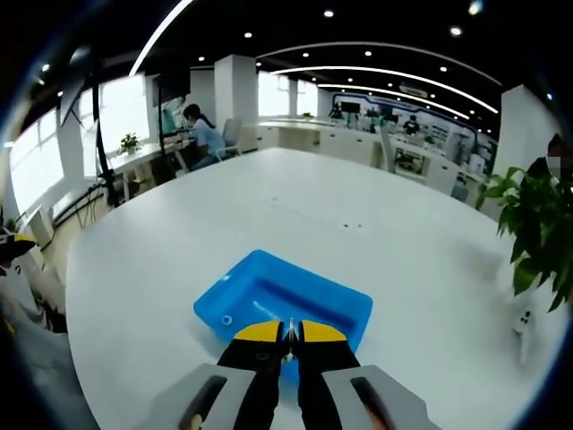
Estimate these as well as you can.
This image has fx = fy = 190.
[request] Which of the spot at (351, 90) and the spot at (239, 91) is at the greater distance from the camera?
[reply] The spot at (351, 90) is the farther one.
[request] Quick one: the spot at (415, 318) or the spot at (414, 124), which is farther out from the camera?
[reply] The spot at (414, 124) lies farther out.
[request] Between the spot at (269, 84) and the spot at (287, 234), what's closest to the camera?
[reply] The spot at (287, 234), by the look of it.
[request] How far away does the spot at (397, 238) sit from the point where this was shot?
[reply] Around 0.36 m.
